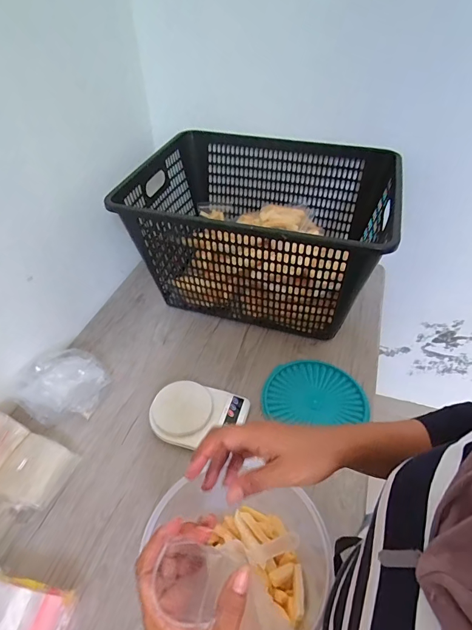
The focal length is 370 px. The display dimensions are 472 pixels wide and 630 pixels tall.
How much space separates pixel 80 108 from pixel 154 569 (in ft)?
2.952

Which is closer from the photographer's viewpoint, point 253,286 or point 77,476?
point 77,476

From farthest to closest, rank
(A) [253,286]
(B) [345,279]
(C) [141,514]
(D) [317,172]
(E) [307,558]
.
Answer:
(D) [317,172], (A) [253,286], (B) [345,279], (C) [141,514], (E) [307,558]

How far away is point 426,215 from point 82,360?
0.884 meters

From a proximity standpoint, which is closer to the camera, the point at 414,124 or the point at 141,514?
the point at 141,514

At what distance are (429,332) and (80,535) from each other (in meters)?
1.106

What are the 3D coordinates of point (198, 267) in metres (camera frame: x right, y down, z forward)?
(-0.078, -0.098, 0.771)

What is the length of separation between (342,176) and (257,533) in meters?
0.792

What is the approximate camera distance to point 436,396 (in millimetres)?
1346

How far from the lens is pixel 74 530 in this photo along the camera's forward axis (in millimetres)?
600

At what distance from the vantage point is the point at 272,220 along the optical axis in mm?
898

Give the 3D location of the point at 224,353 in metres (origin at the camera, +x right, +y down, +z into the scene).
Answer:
(-0.025, 0.087, 0.835)

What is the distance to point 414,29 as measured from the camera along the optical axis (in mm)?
398

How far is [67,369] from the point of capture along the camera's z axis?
738 millimetres

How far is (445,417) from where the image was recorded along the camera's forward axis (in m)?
0.413

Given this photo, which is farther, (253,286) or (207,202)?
(207,202)

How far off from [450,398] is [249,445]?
49.04 inches

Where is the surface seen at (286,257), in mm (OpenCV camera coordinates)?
(93, -106, 678)

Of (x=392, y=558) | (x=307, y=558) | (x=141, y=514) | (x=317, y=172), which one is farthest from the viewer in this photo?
(x=317, y=172)

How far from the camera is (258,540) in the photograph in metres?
0.531

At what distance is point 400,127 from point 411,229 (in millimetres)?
295

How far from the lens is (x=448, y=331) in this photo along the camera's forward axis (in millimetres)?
1172

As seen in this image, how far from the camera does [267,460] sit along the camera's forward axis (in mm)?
349
